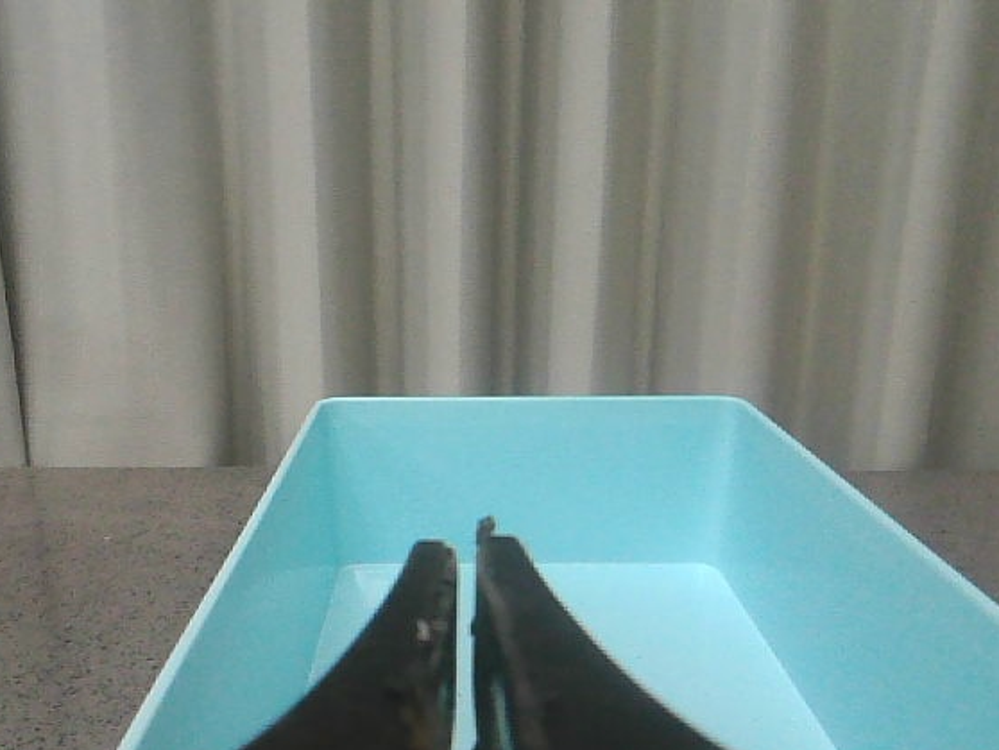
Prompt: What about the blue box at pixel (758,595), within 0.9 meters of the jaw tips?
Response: yes

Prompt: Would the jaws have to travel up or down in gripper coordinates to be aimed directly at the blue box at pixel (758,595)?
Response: down

